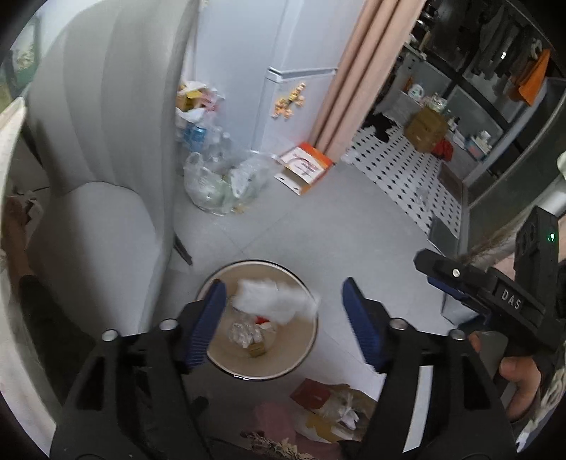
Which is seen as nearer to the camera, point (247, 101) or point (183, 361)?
point (183, 361)

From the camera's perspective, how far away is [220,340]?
53.6cm

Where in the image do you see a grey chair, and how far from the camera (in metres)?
[106, 177], 0.402 metres

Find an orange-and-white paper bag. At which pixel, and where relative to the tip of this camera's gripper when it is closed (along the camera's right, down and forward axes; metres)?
(304, 166), offset (0.111, -0.341, 0.950)

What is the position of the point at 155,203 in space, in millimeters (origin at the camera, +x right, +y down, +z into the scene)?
(-228, -41, 338)

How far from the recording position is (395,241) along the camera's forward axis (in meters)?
1.130

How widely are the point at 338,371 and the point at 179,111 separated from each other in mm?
1228

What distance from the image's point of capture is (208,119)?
0.800 m

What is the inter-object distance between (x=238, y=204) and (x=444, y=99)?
8.407 feet

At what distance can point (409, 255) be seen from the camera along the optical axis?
43.57 inches

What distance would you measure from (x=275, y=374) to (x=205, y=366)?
46.4 centimetres

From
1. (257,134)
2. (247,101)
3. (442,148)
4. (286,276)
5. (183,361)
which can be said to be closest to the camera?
(183,361)

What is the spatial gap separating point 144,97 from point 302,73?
2.237 ft

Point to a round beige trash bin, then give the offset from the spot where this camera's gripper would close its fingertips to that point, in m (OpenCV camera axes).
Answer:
(290, 348), offset (0.017, 0.250, 0.322)

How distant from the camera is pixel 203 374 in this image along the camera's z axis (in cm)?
61.6

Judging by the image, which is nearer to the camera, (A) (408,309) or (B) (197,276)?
(B) (197,276)

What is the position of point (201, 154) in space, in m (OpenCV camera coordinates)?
(-0.315, -0.277, 0.766)

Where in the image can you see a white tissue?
(279,301)

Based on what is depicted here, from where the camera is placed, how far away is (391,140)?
179.2 cm

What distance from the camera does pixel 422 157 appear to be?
1.817 m

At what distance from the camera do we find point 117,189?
1.353 ft
